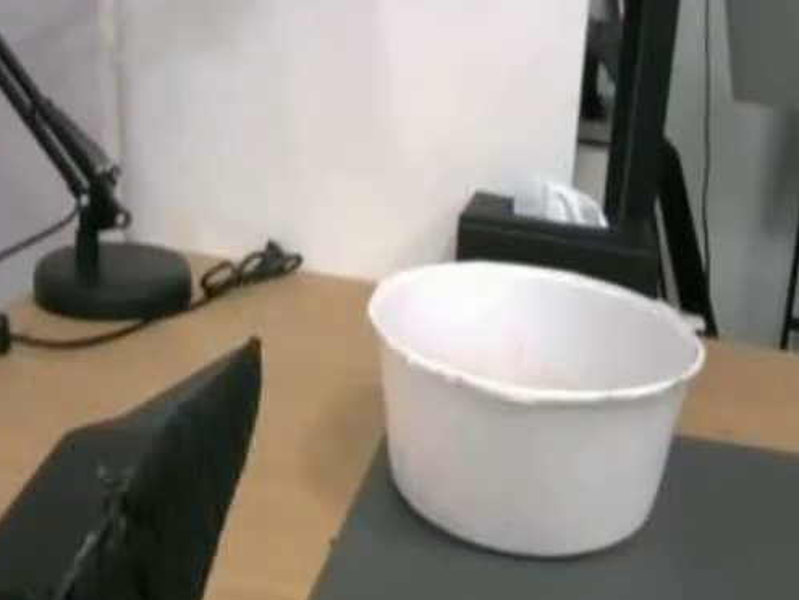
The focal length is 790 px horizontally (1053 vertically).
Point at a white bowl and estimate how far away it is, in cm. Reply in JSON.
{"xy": [552, 414], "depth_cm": 44.1}
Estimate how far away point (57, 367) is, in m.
0.647
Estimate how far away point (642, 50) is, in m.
0.961
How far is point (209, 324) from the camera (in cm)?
75.6
